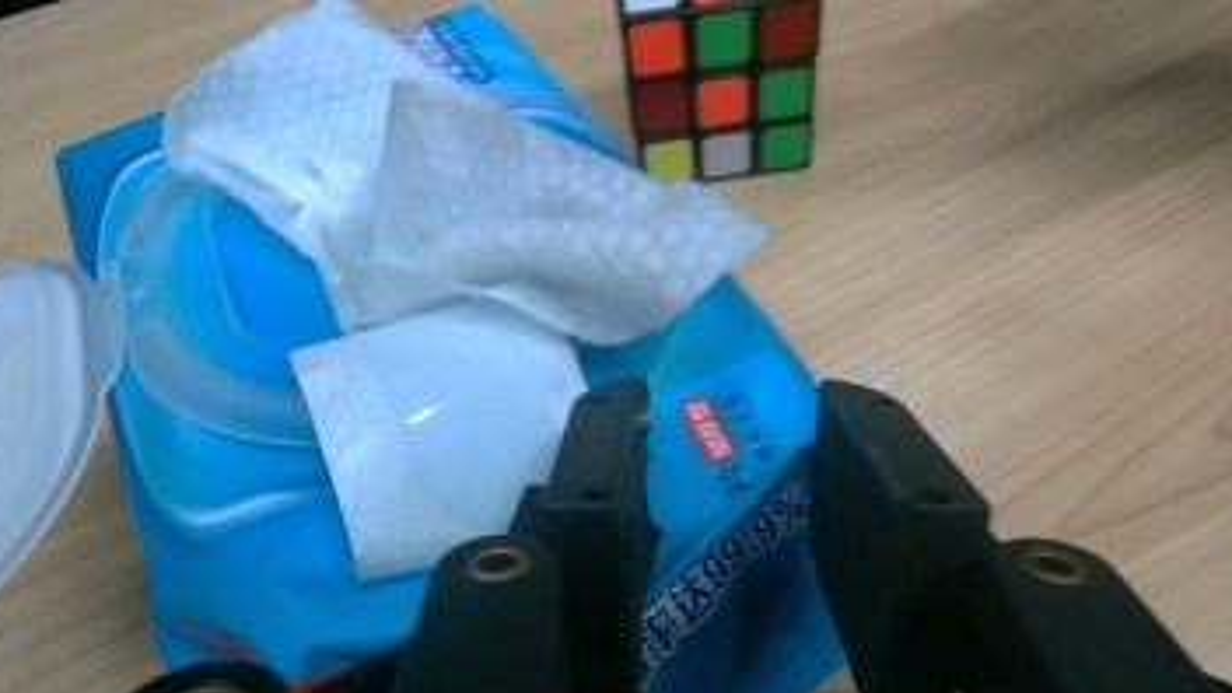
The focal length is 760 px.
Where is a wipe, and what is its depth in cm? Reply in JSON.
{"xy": [442, 393], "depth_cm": 11.3}
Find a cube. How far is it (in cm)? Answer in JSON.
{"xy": [719, 54], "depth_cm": 21.8}
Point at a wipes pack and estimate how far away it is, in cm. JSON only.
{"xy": [260, 596], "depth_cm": 10.5}
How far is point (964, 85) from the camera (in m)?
0.268
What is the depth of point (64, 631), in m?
0.176
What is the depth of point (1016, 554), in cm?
7.1
